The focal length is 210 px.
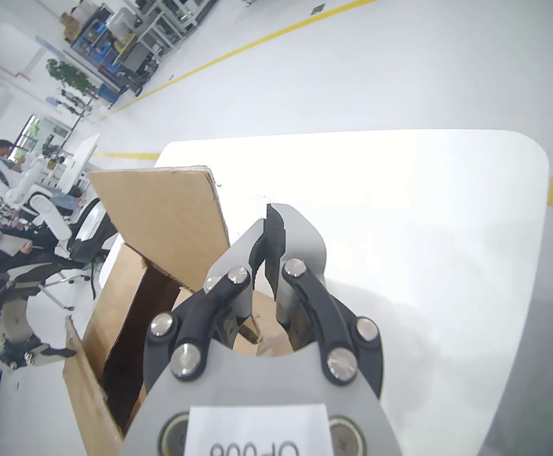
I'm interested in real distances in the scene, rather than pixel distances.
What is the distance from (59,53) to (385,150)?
7226 mm

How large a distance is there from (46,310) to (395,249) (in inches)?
159.45

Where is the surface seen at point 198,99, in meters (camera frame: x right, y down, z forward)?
(-0.810, -1.433, 2.383)

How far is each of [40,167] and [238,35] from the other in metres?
2.608

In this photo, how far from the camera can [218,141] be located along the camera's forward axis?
1.950 feet

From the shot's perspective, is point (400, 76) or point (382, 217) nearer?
point (382, 217)

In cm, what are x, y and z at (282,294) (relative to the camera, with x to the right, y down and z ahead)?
(0.6, 3.1, 8.7)

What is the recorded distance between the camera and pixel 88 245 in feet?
6.404

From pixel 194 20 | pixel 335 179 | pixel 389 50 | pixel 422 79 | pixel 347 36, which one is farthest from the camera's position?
pixel 194 20

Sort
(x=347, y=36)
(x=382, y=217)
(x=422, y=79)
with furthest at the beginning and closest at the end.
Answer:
(x=347, y=36), (x=422, y=79), (x=382, y=217)

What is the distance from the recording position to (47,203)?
183.3 cm

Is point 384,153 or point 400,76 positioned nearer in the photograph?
point 384,153

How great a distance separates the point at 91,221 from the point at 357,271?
2570 millimetres

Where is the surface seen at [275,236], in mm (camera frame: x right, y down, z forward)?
(4, 8, 109)

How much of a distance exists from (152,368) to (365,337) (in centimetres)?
6.6

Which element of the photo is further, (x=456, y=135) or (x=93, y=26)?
(x=93, y=26)

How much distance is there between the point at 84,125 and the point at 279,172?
720.2 centimetres

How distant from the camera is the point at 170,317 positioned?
7.1 centimetres

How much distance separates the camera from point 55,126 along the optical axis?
15.775 ft

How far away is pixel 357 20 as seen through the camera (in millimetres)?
1339

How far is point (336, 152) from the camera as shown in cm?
35.5

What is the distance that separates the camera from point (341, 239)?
11.81 inches

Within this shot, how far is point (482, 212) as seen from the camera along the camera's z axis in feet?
0.695
